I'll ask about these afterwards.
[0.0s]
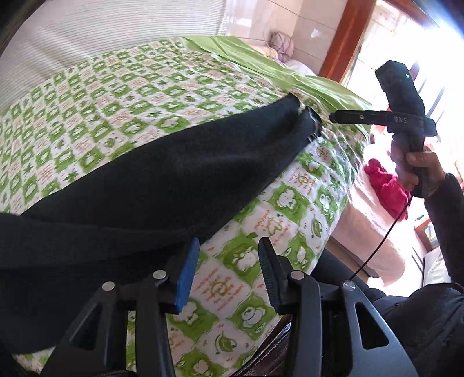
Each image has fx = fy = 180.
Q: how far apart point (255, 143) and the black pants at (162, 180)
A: 5.2 inches
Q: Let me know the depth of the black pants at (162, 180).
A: 6.9 inches
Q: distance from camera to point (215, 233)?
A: 7.0 inches
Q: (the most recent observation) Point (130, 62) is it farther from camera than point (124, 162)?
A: yes
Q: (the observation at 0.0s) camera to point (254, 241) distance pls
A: 7.0 inches
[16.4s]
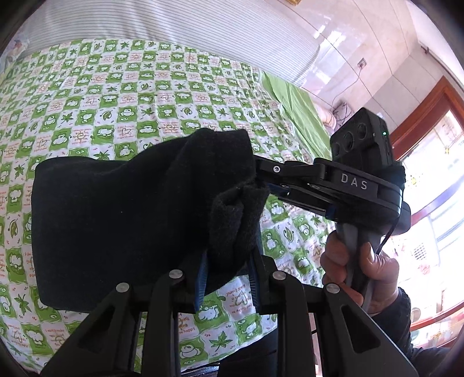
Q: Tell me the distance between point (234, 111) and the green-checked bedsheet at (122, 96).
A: 10.3 inches
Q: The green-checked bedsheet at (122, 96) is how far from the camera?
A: 11.1 inches
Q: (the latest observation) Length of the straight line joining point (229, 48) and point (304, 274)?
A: 27.2 inches
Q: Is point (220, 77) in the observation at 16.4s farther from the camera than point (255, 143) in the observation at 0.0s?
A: yes
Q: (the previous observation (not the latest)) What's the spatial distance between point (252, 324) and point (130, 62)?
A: 25.0 inches
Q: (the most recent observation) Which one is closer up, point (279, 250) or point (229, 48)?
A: point (279, 250)
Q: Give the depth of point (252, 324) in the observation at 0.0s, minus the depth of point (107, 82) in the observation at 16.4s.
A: -5.3 inches
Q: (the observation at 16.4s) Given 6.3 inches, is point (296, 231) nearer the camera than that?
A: no
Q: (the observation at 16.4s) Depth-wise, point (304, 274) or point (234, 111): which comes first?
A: point (304, 274)
